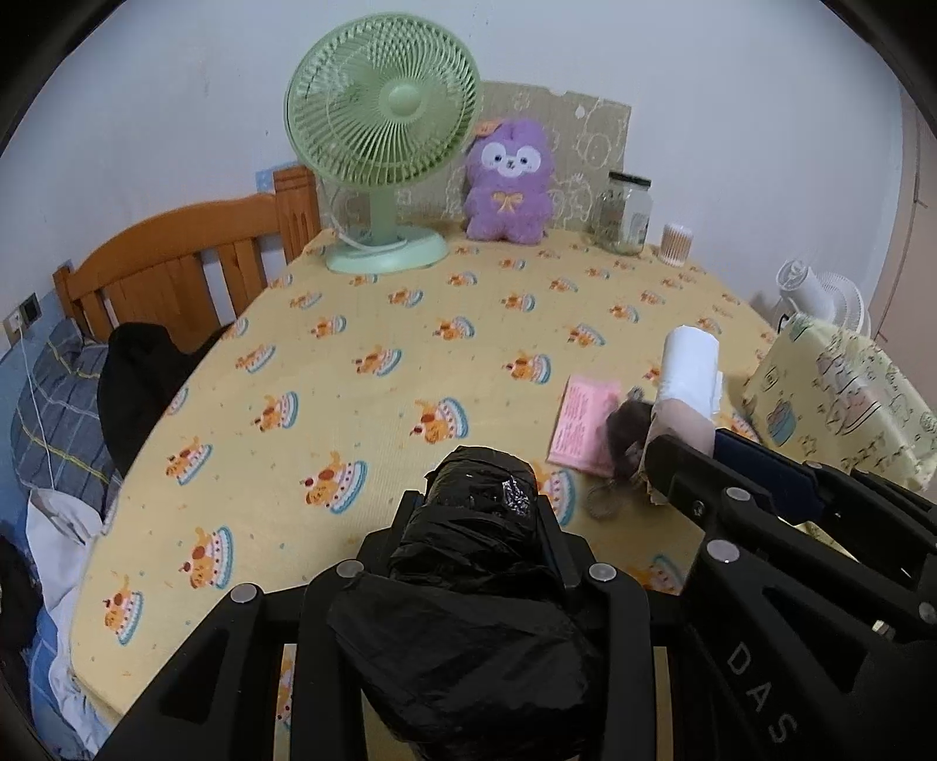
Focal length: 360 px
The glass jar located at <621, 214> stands 13cm high.
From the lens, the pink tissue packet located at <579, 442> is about 21cm away.
